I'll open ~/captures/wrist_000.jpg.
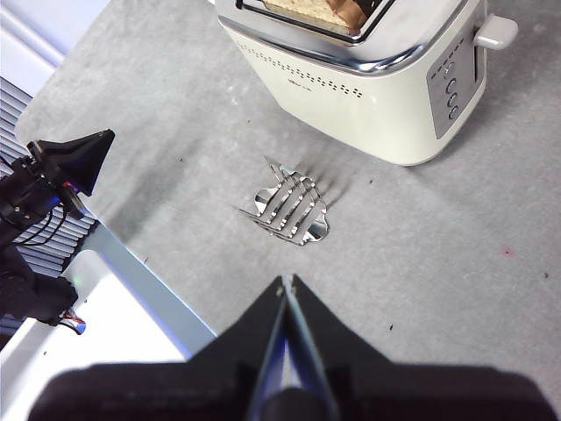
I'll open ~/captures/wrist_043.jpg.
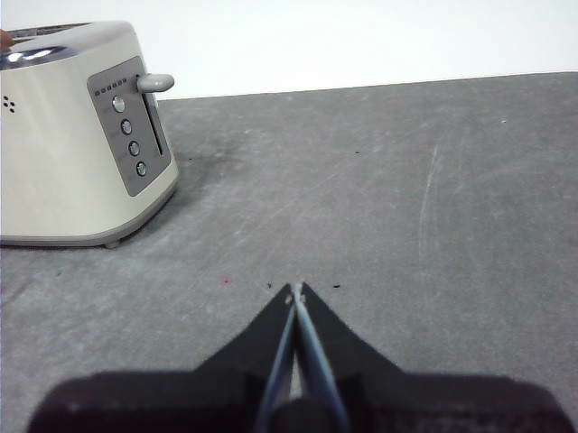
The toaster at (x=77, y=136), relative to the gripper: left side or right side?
Left
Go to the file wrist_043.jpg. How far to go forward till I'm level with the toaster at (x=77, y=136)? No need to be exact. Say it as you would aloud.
Two hundred twenty-three millimetres
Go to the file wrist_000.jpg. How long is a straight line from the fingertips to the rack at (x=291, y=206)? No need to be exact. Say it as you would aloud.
Three hundred seventy-four millimetres
